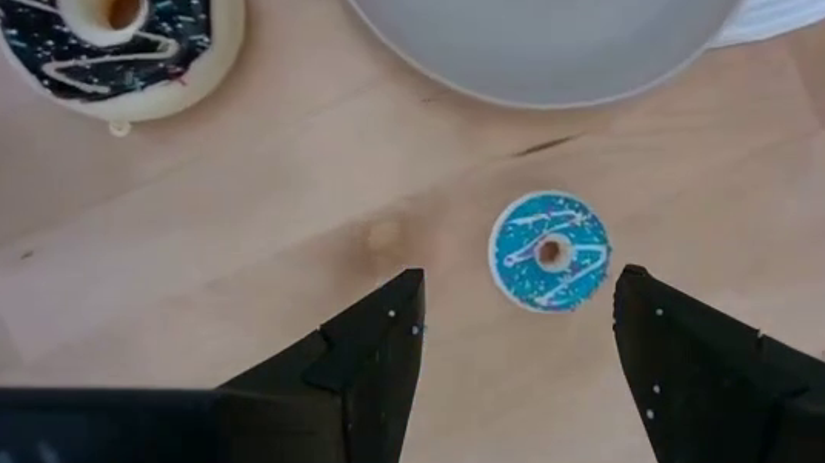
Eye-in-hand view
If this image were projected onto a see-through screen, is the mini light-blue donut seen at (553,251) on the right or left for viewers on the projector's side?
right

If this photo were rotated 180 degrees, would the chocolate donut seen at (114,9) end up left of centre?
no

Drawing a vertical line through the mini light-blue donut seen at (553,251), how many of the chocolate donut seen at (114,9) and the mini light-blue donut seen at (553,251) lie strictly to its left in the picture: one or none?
one

